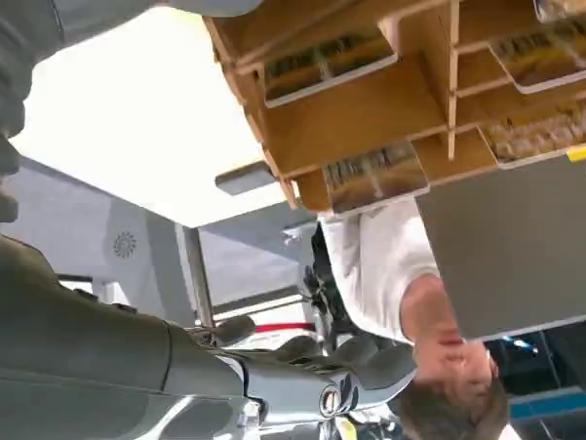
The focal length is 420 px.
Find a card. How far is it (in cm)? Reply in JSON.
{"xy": [379, 176], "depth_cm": 24.1}
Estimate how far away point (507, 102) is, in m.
0.235
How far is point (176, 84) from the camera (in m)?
0.343
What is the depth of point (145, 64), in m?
0.313
